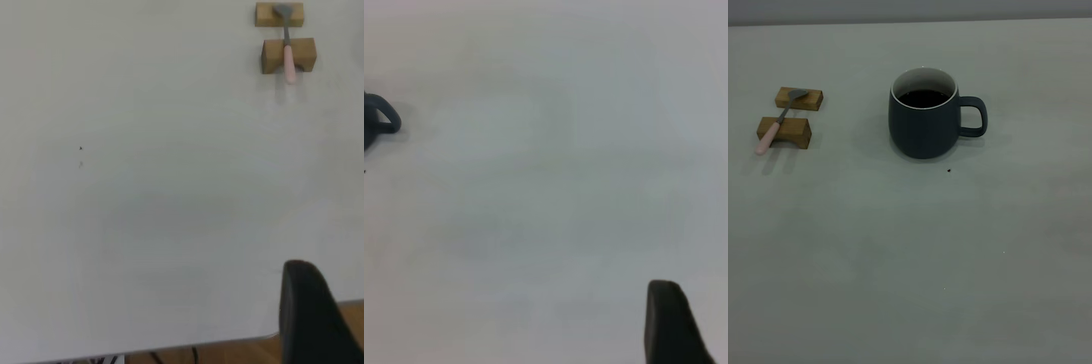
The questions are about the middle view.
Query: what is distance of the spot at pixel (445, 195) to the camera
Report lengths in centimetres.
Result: 52.9 centimetres.
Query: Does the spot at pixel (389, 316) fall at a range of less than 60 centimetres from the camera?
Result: Yes.
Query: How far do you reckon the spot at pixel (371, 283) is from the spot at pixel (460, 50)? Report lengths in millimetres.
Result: 333 millimetres.
